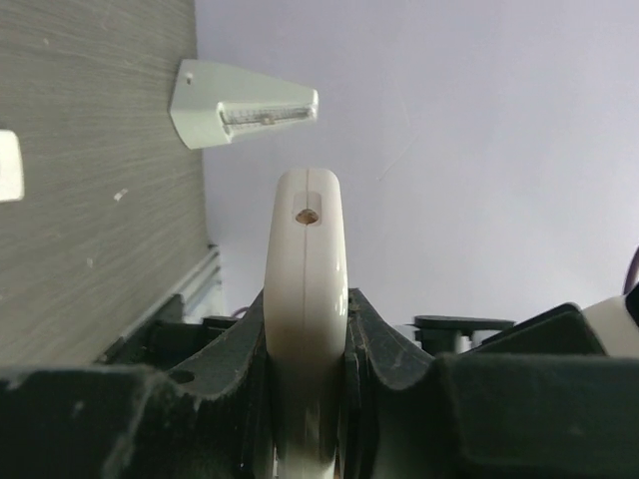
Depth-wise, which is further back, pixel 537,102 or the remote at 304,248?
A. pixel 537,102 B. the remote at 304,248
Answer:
A
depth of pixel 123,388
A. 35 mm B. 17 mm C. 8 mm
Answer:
A
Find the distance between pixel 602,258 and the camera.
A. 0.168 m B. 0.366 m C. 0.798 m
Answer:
C
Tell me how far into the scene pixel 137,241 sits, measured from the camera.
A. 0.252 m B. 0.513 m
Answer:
B
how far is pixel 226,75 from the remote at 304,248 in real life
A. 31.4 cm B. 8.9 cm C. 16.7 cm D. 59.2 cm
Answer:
D
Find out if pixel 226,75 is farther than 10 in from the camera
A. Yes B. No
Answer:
A
